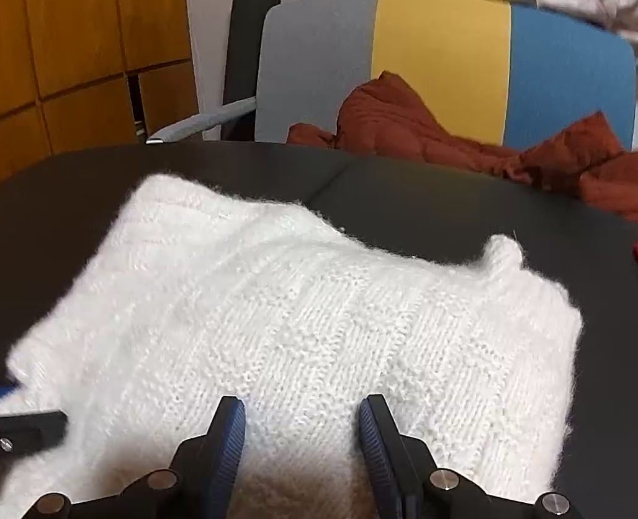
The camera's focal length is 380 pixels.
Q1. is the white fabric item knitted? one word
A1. Yes

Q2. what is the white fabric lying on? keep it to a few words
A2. a dark tabletop

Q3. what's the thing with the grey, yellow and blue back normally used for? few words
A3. sitting on

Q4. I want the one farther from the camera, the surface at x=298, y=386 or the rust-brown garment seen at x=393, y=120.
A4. The rust-brown garment seen at x=393, y=120

